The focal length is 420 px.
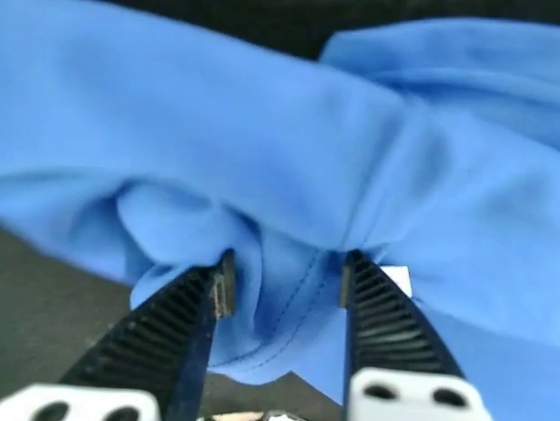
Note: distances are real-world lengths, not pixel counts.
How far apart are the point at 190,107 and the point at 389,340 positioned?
79 mm

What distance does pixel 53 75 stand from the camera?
4.35 inches

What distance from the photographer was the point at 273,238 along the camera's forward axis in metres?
0.14

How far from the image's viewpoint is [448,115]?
12.1 cm

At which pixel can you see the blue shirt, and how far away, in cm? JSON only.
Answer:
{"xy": [259, 130], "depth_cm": 11.9}

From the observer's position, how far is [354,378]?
0.267ft

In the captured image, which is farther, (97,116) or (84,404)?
(97,116)

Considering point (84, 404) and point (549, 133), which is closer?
point (84, 404)

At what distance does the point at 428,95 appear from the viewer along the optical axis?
4.85 inches

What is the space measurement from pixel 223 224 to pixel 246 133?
29 mm

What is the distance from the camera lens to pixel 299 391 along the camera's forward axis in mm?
226

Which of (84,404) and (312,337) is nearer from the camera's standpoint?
(84,404)

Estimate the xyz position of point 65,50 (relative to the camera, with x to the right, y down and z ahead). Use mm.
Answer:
(-56, -42, 108)

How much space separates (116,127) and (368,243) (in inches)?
3.29

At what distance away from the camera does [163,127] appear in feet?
0.39

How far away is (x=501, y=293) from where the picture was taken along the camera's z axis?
0.480ft

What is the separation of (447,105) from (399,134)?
17 mm

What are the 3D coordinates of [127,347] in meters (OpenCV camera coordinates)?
(-0.033, 0.029, 0.089)
